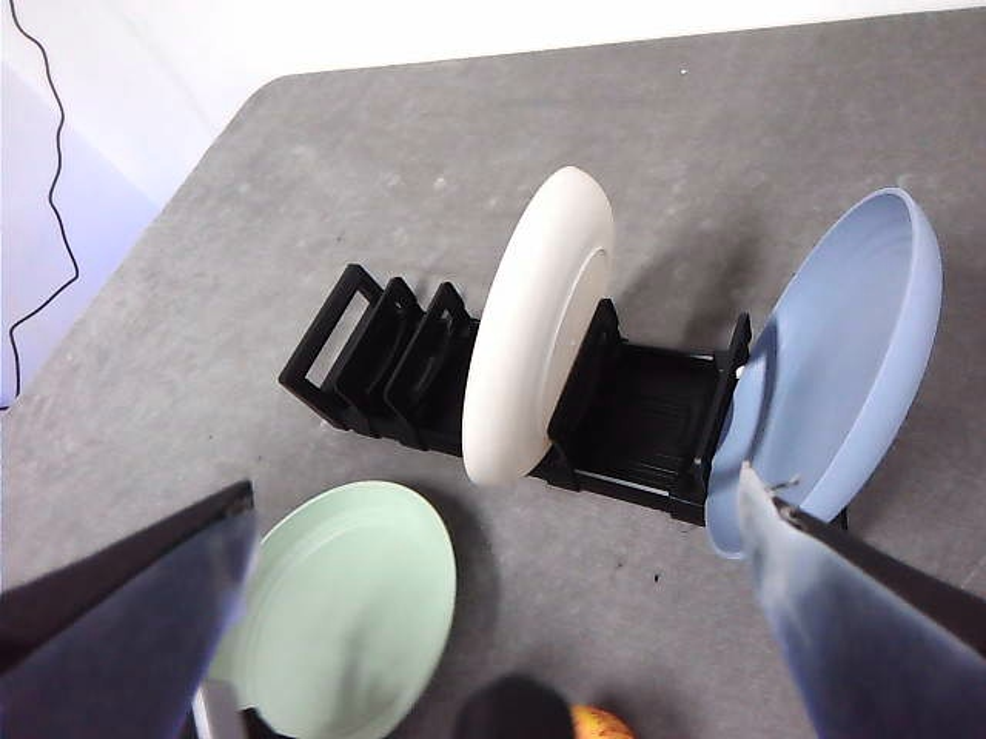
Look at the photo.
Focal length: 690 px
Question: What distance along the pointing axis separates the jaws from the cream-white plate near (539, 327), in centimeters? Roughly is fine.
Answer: 21 centimeters.

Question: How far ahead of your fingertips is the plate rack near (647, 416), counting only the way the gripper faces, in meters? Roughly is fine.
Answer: 0.32 meters.

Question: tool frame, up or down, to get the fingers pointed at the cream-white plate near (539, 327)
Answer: Down.

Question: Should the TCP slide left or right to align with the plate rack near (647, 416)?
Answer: Right.

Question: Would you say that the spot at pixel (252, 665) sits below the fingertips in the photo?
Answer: Yes.

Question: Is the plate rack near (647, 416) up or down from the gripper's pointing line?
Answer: Down.

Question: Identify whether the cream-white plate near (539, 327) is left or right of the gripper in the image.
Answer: Right.

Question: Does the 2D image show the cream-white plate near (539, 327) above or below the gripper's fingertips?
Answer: Above.

